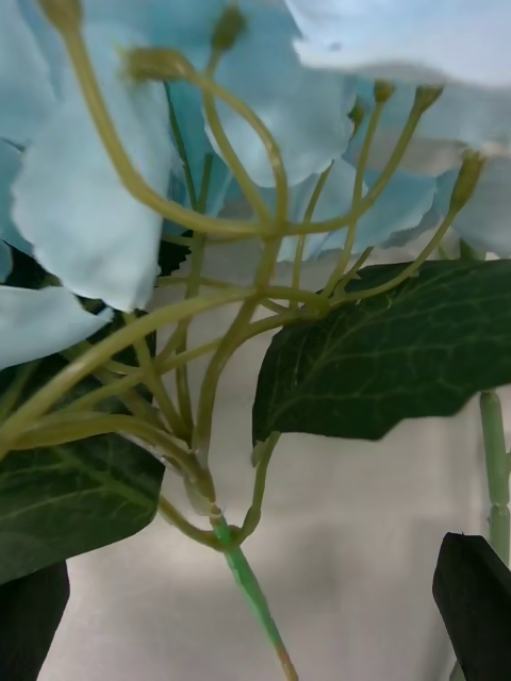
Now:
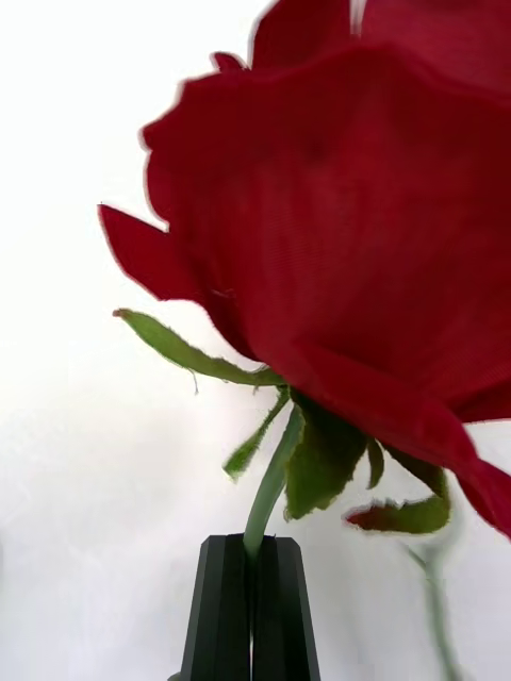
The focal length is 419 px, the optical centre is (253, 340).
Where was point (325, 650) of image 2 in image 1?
out of view
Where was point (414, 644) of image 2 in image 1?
out of view
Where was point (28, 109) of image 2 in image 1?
out of view
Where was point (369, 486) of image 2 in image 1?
out of view
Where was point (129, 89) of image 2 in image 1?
out of view
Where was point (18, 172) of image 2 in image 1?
out of view
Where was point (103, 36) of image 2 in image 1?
out of view
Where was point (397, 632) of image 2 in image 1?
out of view
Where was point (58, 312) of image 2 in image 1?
out of view
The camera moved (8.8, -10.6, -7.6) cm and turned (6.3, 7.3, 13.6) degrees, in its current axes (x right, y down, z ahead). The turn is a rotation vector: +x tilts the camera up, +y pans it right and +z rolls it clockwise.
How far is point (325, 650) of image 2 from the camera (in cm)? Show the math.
Match in image 1: out of view, so can't triangulate
Depth by eye ≈ 21.7 cm
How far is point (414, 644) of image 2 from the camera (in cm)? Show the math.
Match in image 1: out of view, so can't triangulate
Depth by eye ≈ 22.7 cm
